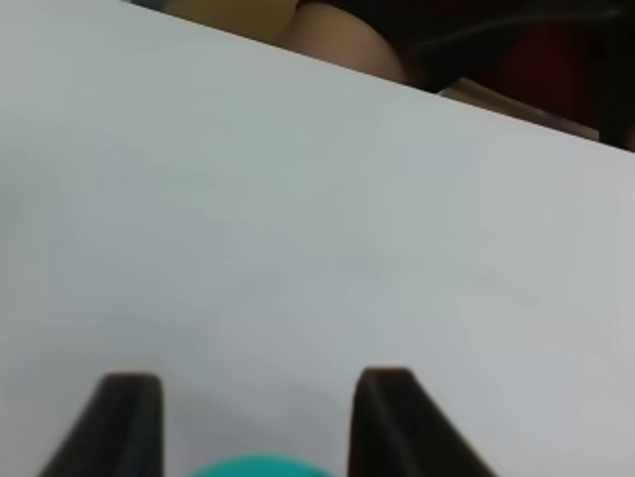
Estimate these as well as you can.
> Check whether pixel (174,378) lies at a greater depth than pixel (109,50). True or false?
False.
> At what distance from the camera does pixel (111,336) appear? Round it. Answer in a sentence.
Pixel (111,336) has a depth from the camera of 15 inches.
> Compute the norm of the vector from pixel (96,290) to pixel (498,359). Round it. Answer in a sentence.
In the real scene, pixel (96,290) and pixel (498,359) are separated by 5 inches, point to point.
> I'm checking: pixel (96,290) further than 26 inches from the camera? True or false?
False.
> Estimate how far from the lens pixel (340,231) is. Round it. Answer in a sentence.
The depth of pixel (340,231) is 17 inches.
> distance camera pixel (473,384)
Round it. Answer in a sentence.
Looking through the camera, pixel (473,384) is about 15 inches away.
